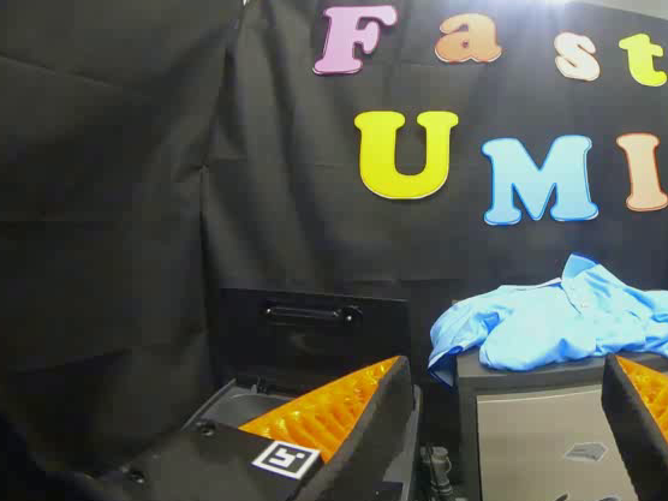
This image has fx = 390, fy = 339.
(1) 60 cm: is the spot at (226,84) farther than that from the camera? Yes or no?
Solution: yes
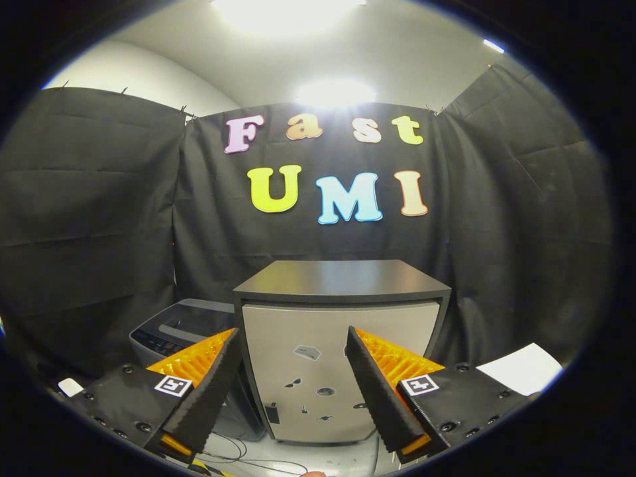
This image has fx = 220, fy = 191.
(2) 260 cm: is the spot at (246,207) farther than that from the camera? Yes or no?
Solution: no
